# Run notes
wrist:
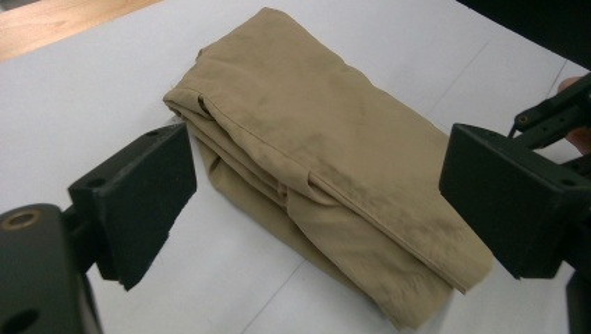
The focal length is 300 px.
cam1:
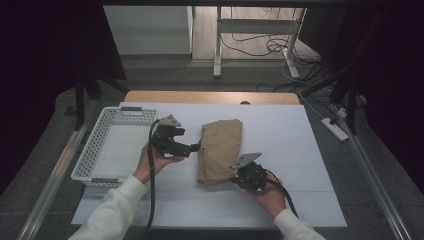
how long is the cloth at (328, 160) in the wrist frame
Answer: Around 24.4 cm.
